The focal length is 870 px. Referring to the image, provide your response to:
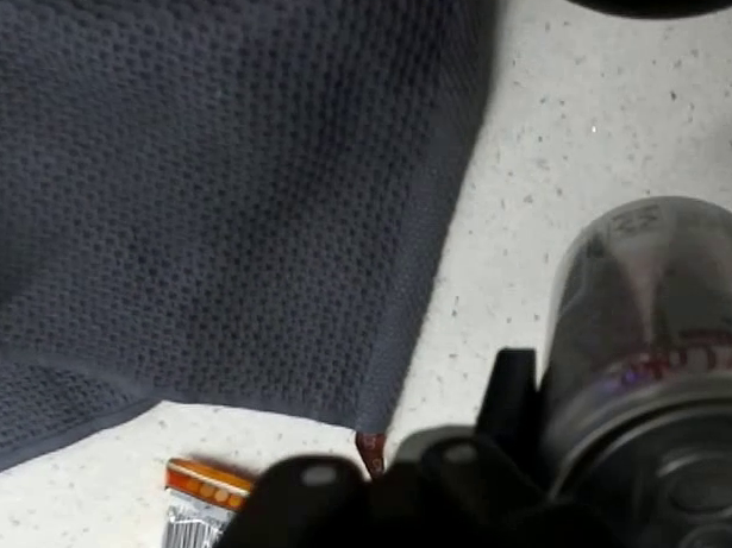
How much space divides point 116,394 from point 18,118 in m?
0.12

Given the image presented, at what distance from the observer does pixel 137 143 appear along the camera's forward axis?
0.32 metres

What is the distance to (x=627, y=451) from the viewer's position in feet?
0.37

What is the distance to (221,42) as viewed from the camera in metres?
0.28

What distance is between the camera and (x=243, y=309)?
1.144ft

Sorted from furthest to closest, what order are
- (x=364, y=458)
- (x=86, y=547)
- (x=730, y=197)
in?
(x=86, y=547)
(x=364, y=458)
(x=730, y=197)

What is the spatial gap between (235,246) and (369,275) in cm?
4.9

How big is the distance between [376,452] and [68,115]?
0.573ft

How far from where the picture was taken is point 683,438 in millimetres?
110

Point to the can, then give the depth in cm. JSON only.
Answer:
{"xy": [694, 352], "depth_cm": 11.7}

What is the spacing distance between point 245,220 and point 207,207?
13mm

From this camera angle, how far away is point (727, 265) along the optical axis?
0.14 meters

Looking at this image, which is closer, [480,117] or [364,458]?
[480,117]

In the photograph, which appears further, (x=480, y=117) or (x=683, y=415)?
(x=480, y=117)

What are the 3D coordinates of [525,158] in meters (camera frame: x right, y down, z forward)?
(0.057, -0.041, 0.308)

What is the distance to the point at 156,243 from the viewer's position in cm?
33.7

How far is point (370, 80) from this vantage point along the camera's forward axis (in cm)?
28.4

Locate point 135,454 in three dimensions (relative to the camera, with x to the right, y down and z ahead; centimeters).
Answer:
(-9.7, 7.8, 39.8)
